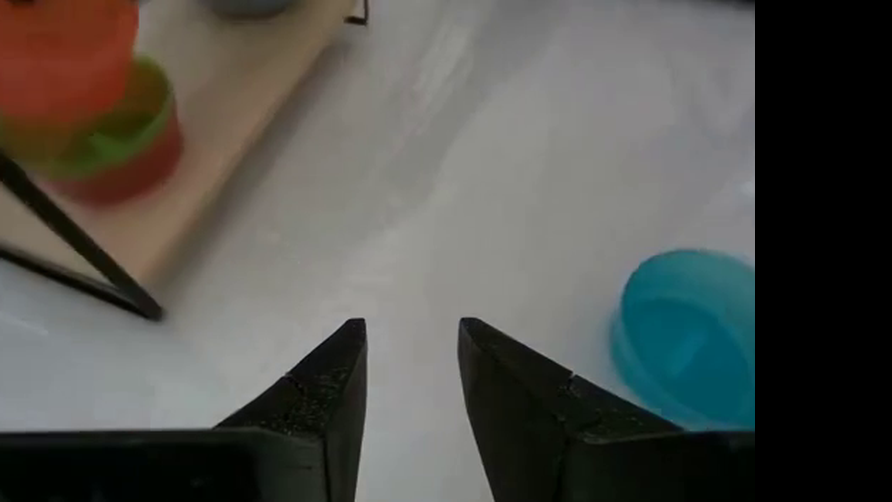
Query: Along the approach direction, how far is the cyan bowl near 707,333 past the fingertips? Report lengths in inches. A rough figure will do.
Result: 8 inches.
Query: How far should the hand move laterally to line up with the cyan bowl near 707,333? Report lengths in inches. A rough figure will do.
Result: Right: 9 inches.
